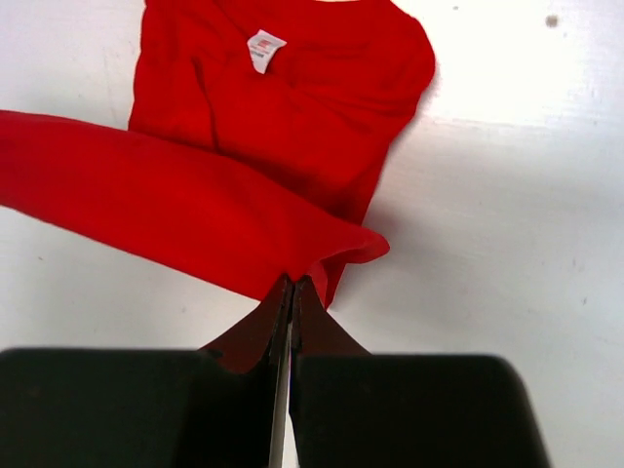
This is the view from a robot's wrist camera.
**Question:** distance from camera to the point at 363,440 (m)?
**Answer:** 0.030 m

**Question:** which is nearer, the point at 58,278 or the point at 473,29
**Answer:** the point at 473,29

**Question:** Tell me the distance between the point at 418,217 and the point at 26,243. Measure in m.
**Answer:** 0.448 m

**Question:** The point at 363,440 and the point at 473,29: distance (m)?
**Answer:** 0.271 m

**Question:** If I'm looking through this camera, how far away is the point at 598,19 (m)?
**Answer:** 0.215 m

**Question:** What's the depth of the point at 418,217 in this frame (m)?
**Answer:** 0.281 m

